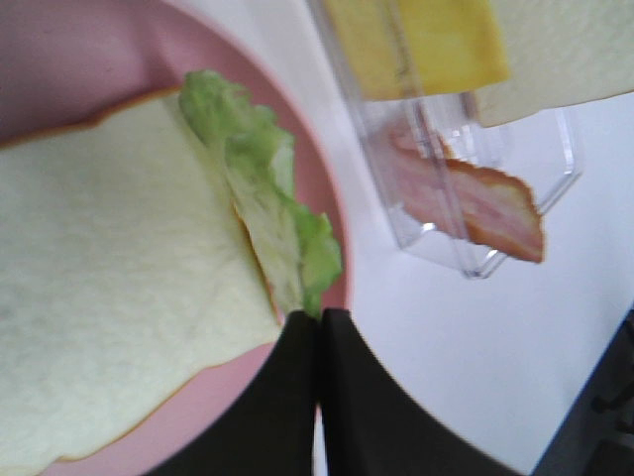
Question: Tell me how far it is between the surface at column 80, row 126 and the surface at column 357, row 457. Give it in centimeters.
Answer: 14.1

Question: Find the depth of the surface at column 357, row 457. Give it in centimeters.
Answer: 6.2

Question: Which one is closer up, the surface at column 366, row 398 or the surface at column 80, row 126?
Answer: surface at column 366, row 398

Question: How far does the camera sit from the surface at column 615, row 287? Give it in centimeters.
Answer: 50.5

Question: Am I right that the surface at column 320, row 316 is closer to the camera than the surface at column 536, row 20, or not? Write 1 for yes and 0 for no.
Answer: 1

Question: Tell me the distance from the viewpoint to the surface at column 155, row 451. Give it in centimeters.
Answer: 19.4

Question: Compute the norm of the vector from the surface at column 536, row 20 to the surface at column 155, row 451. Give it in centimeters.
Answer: 28.0

